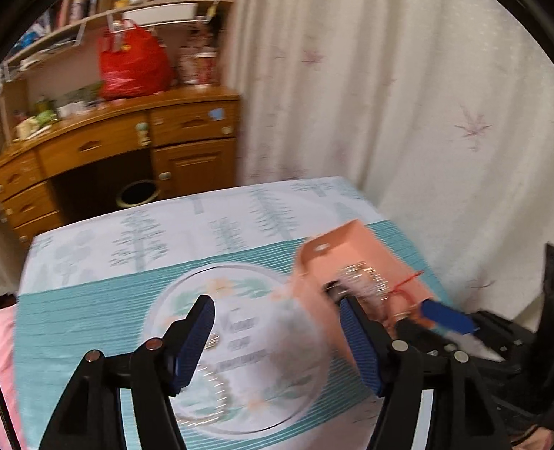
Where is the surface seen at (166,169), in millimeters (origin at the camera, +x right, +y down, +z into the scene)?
(-437, -227, 814)

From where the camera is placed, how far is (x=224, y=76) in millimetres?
885

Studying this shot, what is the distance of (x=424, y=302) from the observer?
16.7 cm

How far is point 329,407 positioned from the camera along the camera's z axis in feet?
0.542

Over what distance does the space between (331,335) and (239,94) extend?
0.845 metres

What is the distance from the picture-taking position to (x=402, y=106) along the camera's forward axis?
1.168 ft

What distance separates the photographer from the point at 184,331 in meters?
0.080

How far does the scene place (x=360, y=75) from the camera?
380 mm

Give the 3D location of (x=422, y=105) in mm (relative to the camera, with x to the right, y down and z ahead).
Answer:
(226, -192, 267)

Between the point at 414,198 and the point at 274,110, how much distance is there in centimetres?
47.8

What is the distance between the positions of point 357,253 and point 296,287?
12.6 centimetres

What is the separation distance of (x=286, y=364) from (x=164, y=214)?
27.6 centimetres

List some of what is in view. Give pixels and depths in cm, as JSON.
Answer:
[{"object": "blurred tray", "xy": [335, 246], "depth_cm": 32.1}]

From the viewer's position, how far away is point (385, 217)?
40.9 centimetres

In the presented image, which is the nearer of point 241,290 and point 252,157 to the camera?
point 241,290

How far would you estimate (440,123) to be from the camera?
25.0 cm

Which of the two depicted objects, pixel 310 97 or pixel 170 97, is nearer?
pixel 310 97
